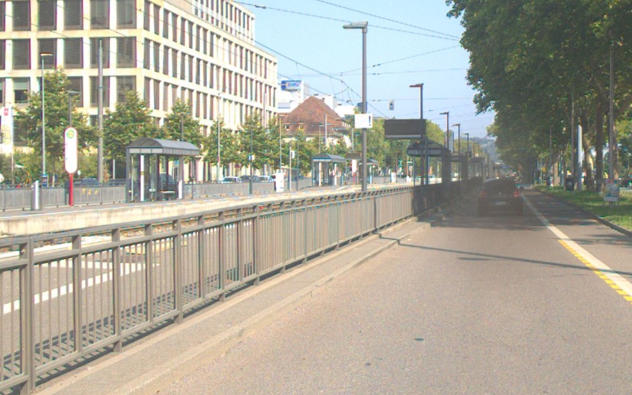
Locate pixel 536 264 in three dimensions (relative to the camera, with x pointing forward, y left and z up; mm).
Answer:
(17773, -4064, -1171)

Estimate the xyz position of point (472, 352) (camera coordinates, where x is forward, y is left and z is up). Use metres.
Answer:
(8.57, -1.38, -1.30)

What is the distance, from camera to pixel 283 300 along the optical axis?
36.5 ft

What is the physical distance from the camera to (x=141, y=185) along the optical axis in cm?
4735

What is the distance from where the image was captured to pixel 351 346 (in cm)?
870

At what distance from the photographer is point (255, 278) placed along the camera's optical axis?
38.6ft

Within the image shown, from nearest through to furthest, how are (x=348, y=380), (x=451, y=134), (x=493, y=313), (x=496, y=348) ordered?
(x=348, y=380) → (x=496, y=348) → (x=493, y=313) → (x=451, y=134)

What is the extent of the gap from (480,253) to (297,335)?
36.6ft

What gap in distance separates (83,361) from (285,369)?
1609 millimetres

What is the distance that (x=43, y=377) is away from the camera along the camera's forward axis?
653 cm

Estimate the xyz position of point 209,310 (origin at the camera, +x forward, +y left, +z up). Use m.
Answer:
(10.22, 1.09, -1.12)

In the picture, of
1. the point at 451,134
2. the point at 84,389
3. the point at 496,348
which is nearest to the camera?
the point at 84,389

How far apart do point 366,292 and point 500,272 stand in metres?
3.62

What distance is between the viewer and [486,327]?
400 inches

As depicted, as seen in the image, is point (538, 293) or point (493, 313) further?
point (538, 293)

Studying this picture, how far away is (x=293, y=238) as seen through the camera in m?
13.9

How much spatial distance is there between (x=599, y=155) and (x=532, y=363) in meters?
61.4

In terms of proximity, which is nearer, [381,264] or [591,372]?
[591,372]

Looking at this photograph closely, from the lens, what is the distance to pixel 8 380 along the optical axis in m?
6.64

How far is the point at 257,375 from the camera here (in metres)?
7.63

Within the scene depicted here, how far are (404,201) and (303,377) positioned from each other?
2138 cm

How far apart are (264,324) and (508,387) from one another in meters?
3.07

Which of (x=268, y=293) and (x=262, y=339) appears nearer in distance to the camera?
(x=262, y=339)
